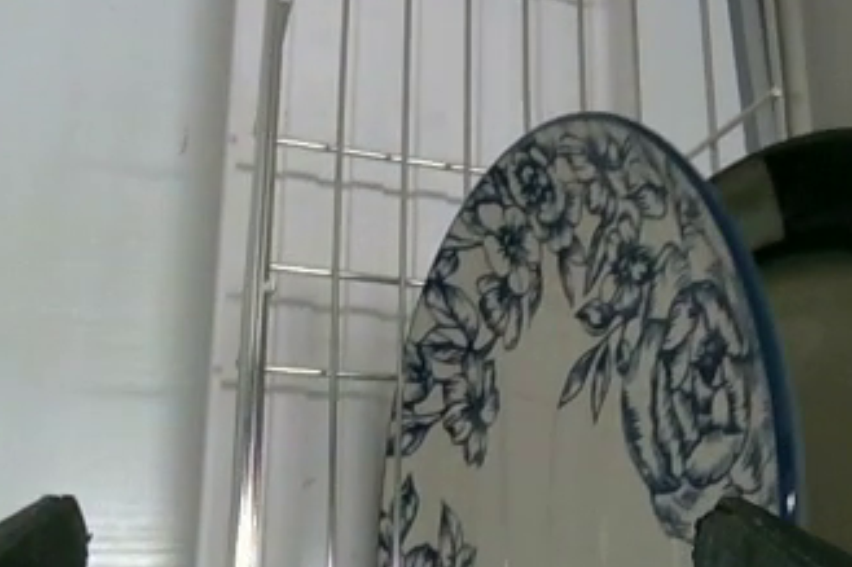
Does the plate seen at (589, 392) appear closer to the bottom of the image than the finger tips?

No.

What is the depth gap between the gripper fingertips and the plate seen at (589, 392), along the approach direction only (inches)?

The plate seen at (589, 392): 3.6 in.

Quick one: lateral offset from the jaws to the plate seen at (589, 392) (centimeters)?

Maybe 5.1 cm right.

